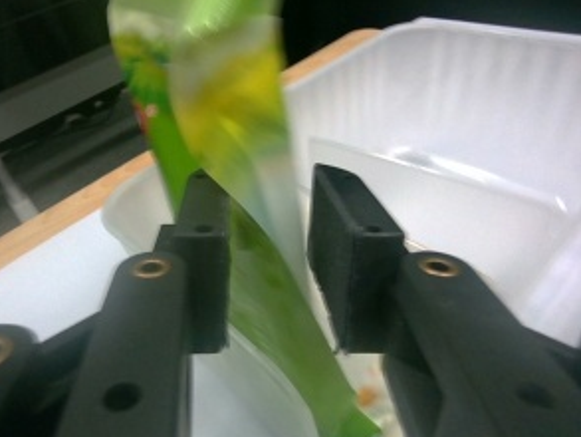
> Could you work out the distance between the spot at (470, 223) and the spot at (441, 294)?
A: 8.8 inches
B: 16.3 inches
A
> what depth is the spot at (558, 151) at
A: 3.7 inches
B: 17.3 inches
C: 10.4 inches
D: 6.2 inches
C
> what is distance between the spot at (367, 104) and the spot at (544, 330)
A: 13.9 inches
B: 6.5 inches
B
